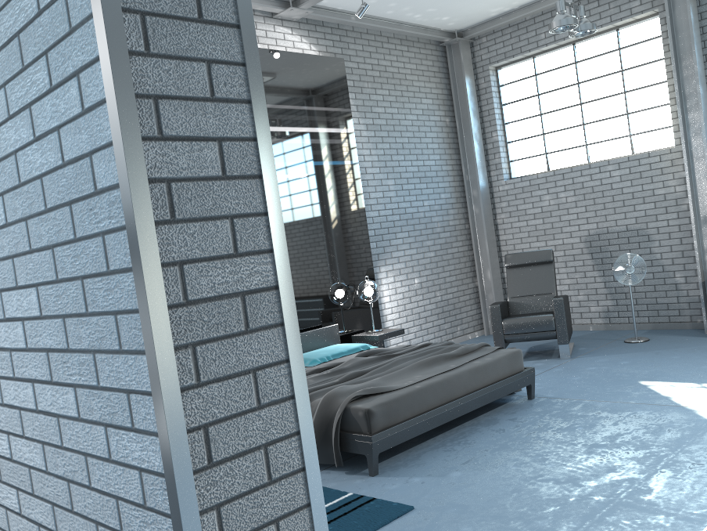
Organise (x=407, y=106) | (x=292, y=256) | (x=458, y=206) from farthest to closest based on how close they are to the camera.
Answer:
(x=458, y=206)
(x=407, y=106)
(x=292, y=256)

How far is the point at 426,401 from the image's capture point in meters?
4.70

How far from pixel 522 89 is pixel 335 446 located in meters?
6.12

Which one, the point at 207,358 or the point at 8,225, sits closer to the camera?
the point at 207,358

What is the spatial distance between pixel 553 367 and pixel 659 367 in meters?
0.98

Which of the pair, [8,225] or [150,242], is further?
[8,225]

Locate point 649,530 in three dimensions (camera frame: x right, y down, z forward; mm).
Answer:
(1313, 1174, 3045)

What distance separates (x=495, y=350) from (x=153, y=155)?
4786 mm

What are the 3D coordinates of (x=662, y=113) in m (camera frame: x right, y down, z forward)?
(3.46, -1.71, 7.76)

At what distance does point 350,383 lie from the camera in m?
4.91

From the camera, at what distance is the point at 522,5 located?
327 inches

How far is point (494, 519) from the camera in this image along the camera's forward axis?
3.40m

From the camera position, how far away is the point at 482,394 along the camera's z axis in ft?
16.6

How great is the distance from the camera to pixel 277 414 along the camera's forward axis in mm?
1322

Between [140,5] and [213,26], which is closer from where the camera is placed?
[140,5]

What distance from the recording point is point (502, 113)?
9.16 metres

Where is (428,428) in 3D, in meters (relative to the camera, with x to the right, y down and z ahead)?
(0.51, 1.09, 4.64)

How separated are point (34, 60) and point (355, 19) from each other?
6.87 metres

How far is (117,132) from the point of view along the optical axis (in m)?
1.15

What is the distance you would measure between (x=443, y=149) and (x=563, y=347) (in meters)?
3.27

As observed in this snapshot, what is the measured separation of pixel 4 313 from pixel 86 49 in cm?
77

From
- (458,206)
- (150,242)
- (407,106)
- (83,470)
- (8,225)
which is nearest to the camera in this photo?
(150,242)

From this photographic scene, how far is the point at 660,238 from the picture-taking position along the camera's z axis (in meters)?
7.74
